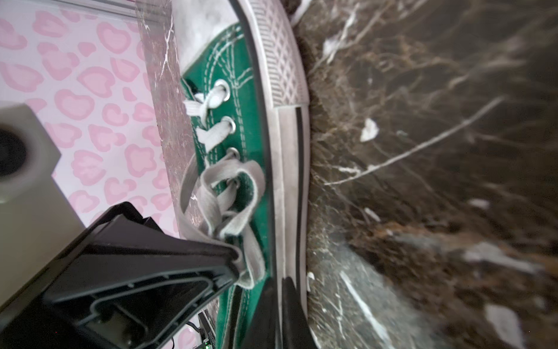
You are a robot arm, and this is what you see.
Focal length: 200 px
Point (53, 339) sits 3.5 in from the camera.
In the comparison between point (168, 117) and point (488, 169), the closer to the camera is point (488, 169).
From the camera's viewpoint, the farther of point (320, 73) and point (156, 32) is point (156, 32).
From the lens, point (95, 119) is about 20.7 in away.
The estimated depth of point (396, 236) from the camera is 3.1 in.
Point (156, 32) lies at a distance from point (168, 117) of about 5.4 in.
